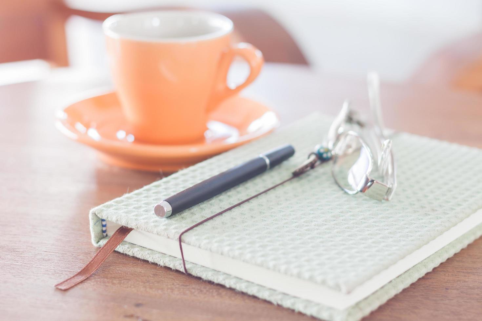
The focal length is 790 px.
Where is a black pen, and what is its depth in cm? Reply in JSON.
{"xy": [222, 181], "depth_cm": 43.0}
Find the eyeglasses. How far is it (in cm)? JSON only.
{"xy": [361, 150], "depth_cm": 45.6}
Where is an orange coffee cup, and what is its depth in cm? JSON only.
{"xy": [173, 71], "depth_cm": 49.5}
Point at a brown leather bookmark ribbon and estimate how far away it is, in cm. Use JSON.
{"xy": [96, 259], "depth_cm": 40.0}
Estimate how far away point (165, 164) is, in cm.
49.7
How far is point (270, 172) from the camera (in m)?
0.46
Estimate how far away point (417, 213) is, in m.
0.42
